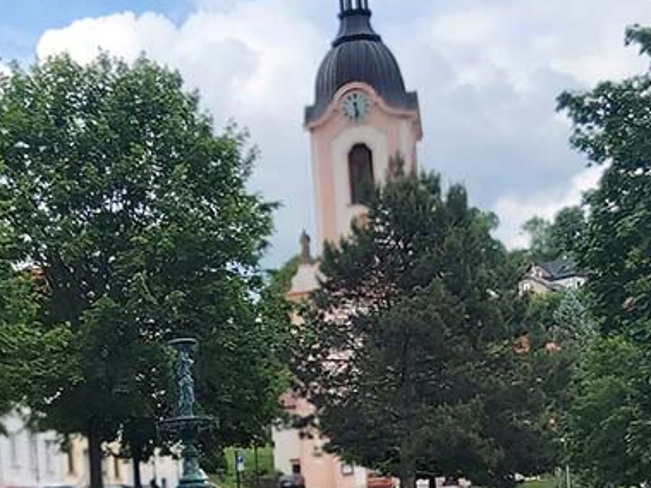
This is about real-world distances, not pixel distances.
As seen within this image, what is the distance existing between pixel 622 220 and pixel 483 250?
16.4m

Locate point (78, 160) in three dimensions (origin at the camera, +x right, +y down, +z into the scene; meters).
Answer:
(-5.92, -1.99, 35.40)

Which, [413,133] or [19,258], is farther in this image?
[413,133]

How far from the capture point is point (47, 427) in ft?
111

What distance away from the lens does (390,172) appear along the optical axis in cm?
3637

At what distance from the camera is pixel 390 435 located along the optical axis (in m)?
34.5

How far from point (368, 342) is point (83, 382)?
6.62 meters

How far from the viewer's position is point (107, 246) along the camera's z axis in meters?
35.0

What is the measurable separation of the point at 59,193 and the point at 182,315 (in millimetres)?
4159

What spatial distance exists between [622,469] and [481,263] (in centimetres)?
728

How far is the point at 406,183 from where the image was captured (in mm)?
35518

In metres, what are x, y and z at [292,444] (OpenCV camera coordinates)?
(-1.71, 10.43, 78.03)

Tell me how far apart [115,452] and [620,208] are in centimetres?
2317

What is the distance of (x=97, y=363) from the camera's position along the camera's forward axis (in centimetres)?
3338

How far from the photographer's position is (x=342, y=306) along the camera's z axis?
35.5 metres

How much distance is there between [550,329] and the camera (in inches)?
2023

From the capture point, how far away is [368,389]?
34.6m

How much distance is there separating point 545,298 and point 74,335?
19.8 meters

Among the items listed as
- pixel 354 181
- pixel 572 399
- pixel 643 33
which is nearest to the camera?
pixel 643 33

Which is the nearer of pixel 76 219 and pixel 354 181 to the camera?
pixel 76 219

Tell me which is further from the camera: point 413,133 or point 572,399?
point 413,133

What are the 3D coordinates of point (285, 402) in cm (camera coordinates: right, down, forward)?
(-104, 415, 3907)

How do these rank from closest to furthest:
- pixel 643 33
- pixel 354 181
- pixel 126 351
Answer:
pixel 643 33 < pixel 126 351 < pixel 354 181
